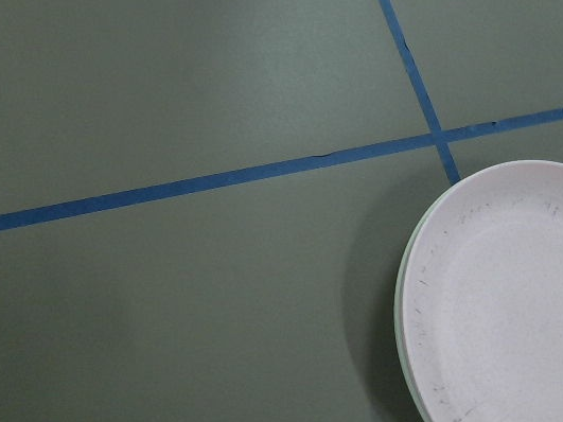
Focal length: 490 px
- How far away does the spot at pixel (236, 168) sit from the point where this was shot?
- 0.346 m
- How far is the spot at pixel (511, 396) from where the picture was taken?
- 0.331 m
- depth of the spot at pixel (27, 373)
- 0.285 m
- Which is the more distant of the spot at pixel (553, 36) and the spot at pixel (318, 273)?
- the spot at pixel (553, 36)
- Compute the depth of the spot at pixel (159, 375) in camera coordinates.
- 0.300 m
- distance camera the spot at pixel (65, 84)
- 0.336 m
